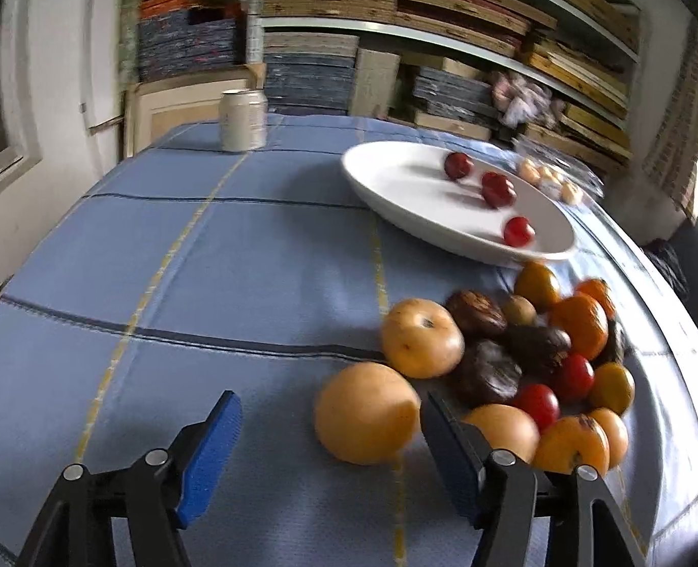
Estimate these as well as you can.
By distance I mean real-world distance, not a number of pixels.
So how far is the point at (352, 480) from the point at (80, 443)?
13.7 cm
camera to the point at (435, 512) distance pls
10.5 cm
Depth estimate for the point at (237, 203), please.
27.5 cm
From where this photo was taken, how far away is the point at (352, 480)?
11.4 cm
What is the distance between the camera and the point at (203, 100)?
103.7 cm
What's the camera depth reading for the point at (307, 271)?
21.2 cm
